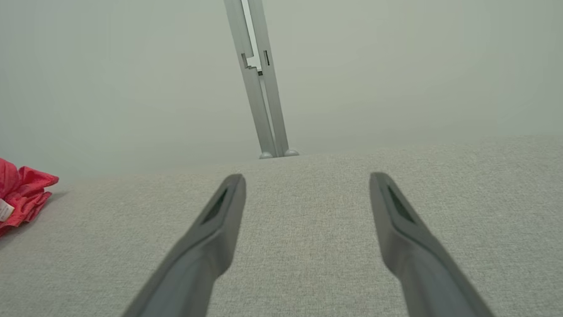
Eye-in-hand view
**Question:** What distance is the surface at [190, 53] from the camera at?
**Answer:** ~74.9 cm

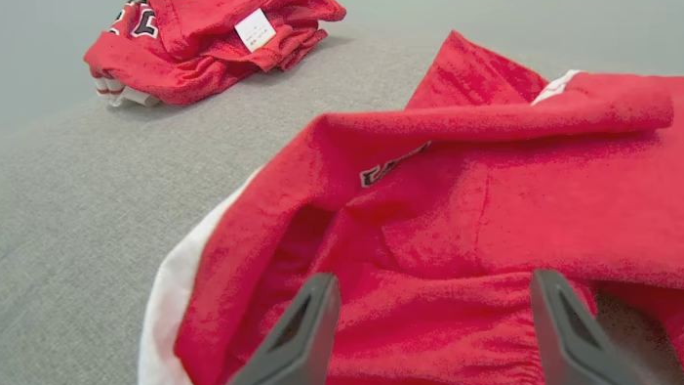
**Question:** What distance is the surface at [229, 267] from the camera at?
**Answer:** ~14.4 cm

